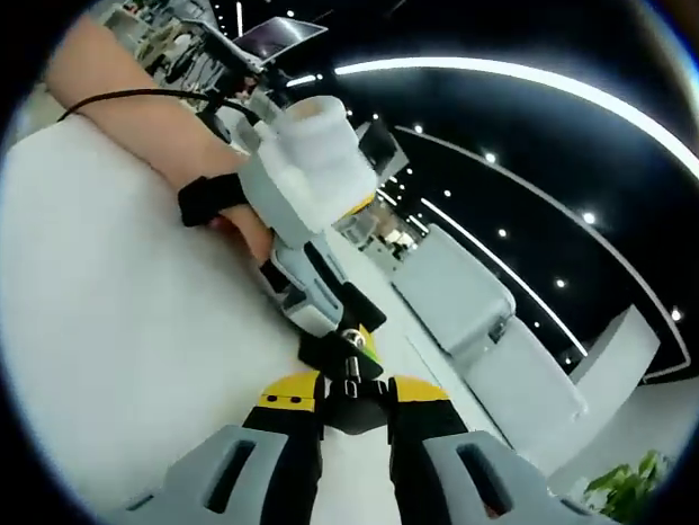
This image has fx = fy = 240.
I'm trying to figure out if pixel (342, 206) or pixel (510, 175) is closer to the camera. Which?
Pixel (342, 206) is closer.
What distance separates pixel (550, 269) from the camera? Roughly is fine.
Its depth is about 124 in.
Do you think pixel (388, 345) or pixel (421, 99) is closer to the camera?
That would be pixel (388, 345).
